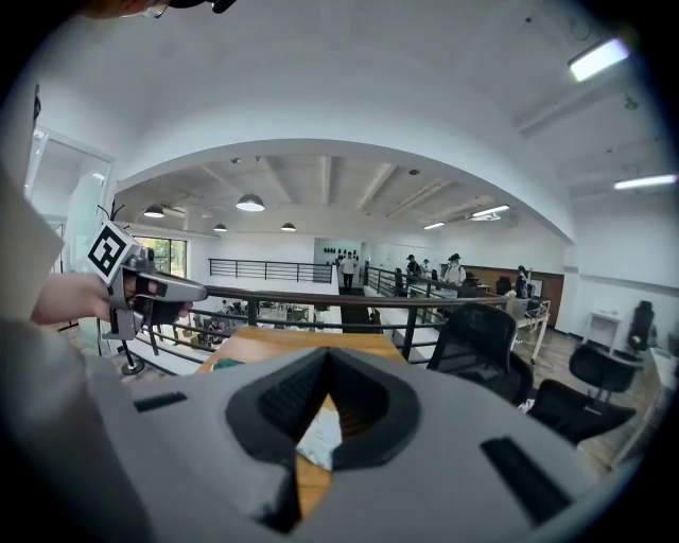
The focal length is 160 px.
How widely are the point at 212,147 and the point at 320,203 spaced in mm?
4947

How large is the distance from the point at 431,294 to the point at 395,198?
342.1 centimetres

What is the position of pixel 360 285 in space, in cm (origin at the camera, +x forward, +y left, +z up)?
(642.9, -113.5, -66.0)

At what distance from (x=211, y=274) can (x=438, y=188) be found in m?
8.427

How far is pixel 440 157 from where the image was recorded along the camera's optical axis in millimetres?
1056

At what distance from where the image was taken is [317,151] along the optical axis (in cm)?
111.5

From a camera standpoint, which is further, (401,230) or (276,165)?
(401,230)

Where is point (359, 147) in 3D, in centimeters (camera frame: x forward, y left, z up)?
(105.5, -20.8, 94.8)

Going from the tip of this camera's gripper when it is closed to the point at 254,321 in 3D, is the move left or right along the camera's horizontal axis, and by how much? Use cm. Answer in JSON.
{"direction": "left", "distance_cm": 59.2}

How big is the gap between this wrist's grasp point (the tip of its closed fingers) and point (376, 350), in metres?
0.901

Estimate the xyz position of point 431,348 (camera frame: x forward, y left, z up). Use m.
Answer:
(2.050, -1.500, -1.196)

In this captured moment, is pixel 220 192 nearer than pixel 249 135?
No

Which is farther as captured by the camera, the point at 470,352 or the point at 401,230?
the point at 401,230

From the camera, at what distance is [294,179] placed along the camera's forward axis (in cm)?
413.3

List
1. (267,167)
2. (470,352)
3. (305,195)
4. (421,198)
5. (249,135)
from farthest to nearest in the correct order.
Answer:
(305,195) > (421,198) > (267,167) > (249,135) > (470,352)

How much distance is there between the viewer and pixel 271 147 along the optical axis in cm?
103.9

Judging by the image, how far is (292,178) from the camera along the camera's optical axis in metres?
4.053

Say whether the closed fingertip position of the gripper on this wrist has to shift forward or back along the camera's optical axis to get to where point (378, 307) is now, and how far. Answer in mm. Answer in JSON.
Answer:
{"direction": "forward", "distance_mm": 1066}

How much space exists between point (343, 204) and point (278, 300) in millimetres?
5308

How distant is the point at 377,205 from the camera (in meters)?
5.385

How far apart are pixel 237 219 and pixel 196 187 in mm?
2040

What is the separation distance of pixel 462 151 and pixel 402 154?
71.9 centimetres

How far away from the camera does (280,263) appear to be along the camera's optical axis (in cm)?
594.8

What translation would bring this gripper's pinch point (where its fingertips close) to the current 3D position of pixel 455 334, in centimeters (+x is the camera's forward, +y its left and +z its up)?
(49.2, -57.5, -24.7)

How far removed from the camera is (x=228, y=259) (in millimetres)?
5803

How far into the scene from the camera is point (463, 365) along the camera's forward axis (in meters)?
0.508

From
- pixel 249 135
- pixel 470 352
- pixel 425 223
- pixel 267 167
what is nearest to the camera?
pixel 470 352
